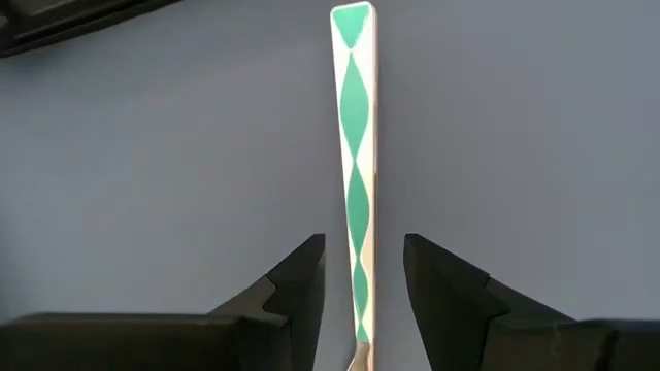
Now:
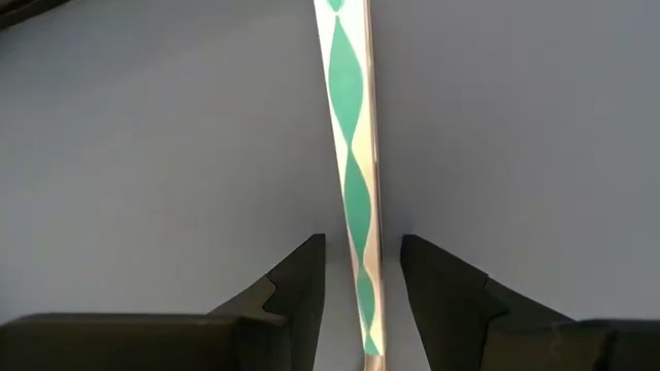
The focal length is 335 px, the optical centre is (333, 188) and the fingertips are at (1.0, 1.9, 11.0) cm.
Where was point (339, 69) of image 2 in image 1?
[348, 96]
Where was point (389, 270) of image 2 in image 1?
[381, 267]
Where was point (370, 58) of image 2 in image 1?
[375, 89]
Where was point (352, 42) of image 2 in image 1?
[362, 76]
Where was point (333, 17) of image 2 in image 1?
[348, 53]
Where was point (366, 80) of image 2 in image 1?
[370, 107]
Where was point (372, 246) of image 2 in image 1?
[369, 244]
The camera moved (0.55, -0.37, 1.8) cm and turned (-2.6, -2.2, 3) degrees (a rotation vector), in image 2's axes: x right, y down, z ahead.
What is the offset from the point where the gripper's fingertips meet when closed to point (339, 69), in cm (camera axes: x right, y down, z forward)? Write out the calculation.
Match in image 1: (348, 96)
Lens distortion: small
With the camera's turn undone = (348, 96) rotated by (2.6, 2.2, -3) degrees = (356, 78)
Parallax in x = 356 - 339 = 17 px
Pixels from centre = 356 - 333 = 23 px
Depth = (focal length * move right - pixels from centre * move ahead) / parallax = (335 * 0.55 - 23 * 1.8) / 17 = (184.25 - 41.4) / 17 = 142.85 / 17 = 8.4 cm
Right of the camera = (x - centre x) * depth / focal length = (339 - 333) * 8.4 / 335 = 0.2 cm
Down from the camera = (y - centre y) * depth / focal length = (69 - 188) * 8.4 / 335 = -3.0 cm
Offset = (right, down, depth) - fingertips = (0.2, -3.0, 8.4) - (1.0, 1.9, 11.0) = (-0.8, -4.9, -2.6) cm
Between the fingers? no
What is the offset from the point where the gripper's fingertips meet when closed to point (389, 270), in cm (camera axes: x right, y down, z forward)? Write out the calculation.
Match in image 1: (381, 267)
Lens distortion: small
With the camera's turn undone = (381, 267) rotated by (2.6, 2.2, -3) degrees = (397, 249)
Parallax in y = 249 - 270 = -21 px
Pixels from centre = 249 - 188 = 61 px
Depth = (focal length * move down - pixels from centre * move ahead) / parallax = (335 * (-0.37) - 61 * 1.8) / (-21) = (-123.95 - 109.8) / (-21) = -233.75 / (-21) = 11.1 cm
Right of the camera = (x - centre x) * depth / focal length = (389 - 333) * 11.1 / 335 = 1.9 cm
Down from the camera = (y - centre y) * depth / focal length = (270 - 188) * 11.1 / 335 = 2.7 cm
Offset = (right, down, depth) - fingertips = (1.9, 2.7, 11.1) - (1.0, 1.9, 11.0) = (0.9, 0.8, 0.1) cm
Between the fingers? yes
